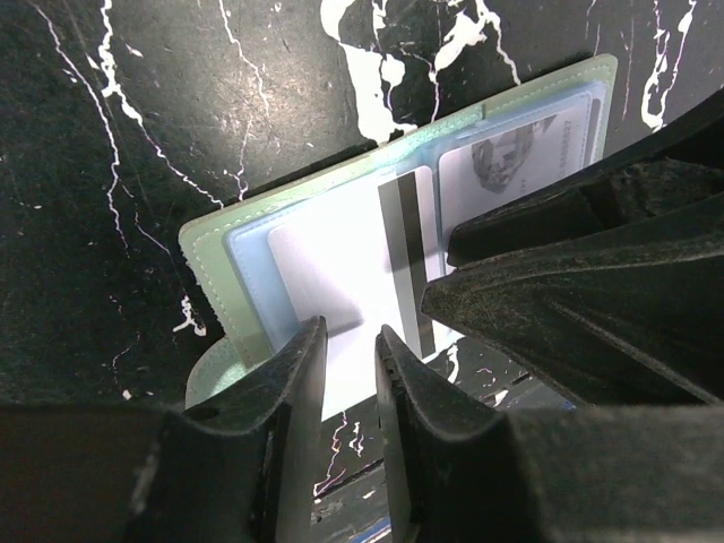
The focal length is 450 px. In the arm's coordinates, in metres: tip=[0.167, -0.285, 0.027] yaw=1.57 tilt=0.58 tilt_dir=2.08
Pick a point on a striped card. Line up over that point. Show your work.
Striped card: at (352, 242)
Where the gripper would land: (340, 321)
Error right in the picture ≈ 0.004 m
Error up in the picture ≈ 0.030 m
Picture right, in the arm's axes = (cos(yaw), sin(yaw)) = (cos(1.57), sin(1.57)) = (0.001, 1.000)
Picture up, in the arm's axes = (-sin(yaw), cos(yaw)) = (-1.000, 0.001)
Move = error right · picture right + error up · picture up = 0.004 · (0.001, 1.000) + 0.030 · (-1.000, 0.001) = (-0.030, 0.004) m
New position = tip + move = (0.167, -0.285) + (-0.030, 0.004) = (0.137, -0.281) m
Length of the move = √((-0.030)² + 0.004²) = 0.030 m
Lined up already (within 0.02 m)? 0.030 ≥ 0.02, so no
